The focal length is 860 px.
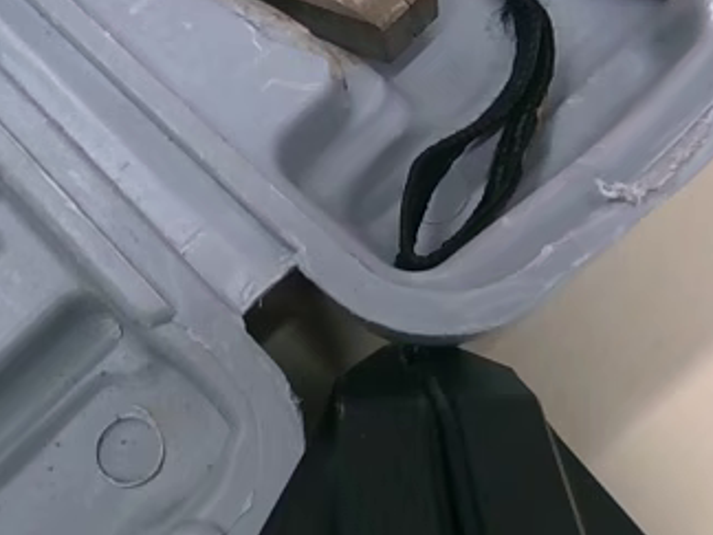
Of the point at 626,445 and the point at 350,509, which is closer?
the point at 350,509

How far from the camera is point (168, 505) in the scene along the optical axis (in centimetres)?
9.4

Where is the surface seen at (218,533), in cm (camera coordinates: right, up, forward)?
(-1.3, -2.6, 8.2)

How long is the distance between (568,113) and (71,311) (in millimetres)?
63

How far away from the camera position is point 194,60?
9.8cm

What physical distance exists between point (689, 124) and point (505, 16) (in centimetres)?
3.4

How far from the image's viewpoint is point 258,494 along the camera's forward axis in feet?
0.27

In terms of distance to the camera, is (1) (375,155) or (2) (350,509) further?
(1) (375,155)

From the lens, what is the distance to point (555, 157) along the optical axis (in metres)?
0.10

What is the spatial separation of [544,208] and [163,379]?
4.6 cm

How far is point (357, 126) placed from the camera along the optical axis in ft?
0.34

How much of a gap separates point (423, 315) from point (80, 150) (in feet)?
0.14

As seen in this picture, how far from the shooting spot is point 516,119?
0.332ft

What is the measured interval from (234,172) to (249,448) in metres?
0.03

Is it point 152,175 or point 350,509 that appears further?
point 152,175

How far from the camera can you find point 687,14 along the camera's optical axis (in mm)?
95

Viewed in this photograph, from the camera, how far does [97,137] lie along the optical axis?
0.09 metres

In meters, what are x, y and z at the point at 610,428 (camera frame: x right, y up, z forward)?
(0.032, -0.020, 0.110)

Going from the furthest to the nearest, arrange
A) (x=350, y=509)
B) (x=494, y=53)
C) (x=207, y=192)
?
(x=494, y=53)
(x=207, y=192)
(x=350, y=509)

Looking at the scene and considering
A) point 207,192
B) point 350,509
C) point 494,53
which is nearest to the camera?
point 350,509

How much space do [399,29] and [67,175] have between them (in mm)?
43

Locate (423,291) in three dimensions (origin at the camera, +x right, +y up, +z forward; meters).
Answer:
(0.006, -0.002, 0.082)

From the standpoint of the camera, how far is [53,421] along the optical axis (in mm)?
98
